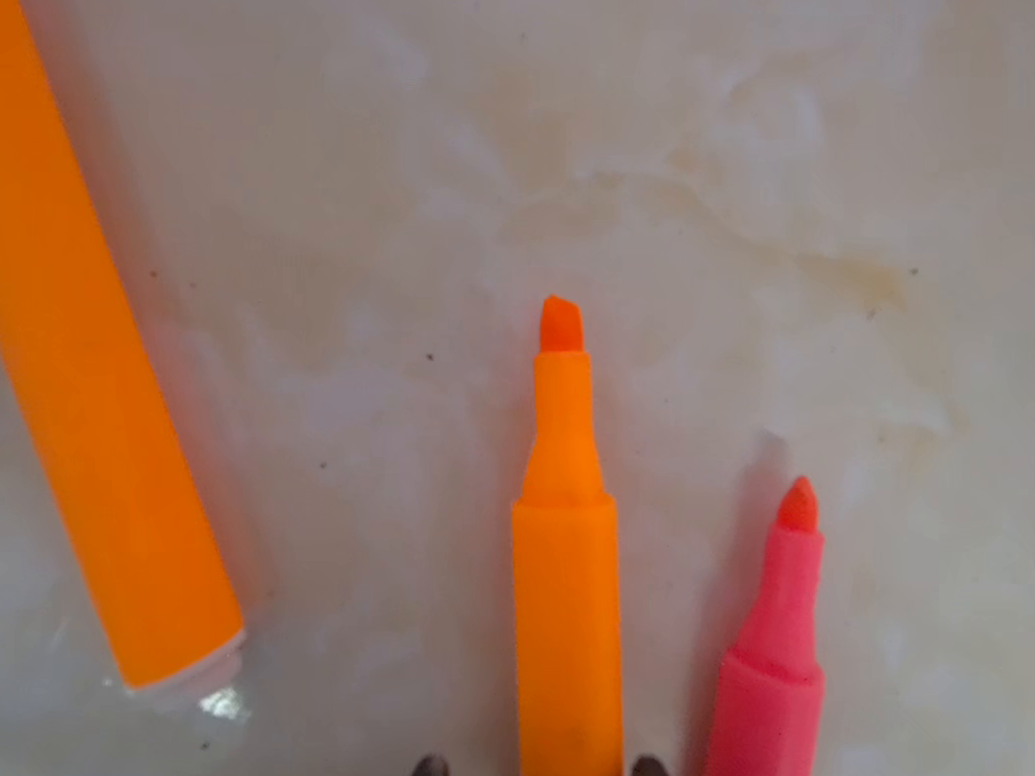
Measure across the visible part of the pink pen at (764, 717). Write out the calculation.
Real size ≈ 1.5 cm
Opposite edges: (712, 709), (819, 726)
Size in the image = √((819 - 712)² + (726 - 709)²) = 108 px
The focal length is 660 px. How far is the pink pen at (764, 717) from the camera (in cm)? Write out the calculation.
Depth = focal length × real size / size in the image = 660 × 1.5 / 108 = 9.2 cm
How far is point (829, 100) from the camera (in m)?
0.100
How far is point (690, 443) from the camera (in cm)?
10.3
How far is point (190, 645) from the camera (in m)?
0.084
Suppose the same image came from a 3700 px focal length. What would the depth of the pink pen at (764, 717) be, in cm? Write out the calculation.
Depth = focal length × real size / size in the image = 3700 × 1.5 / 108 = 51.4 cm
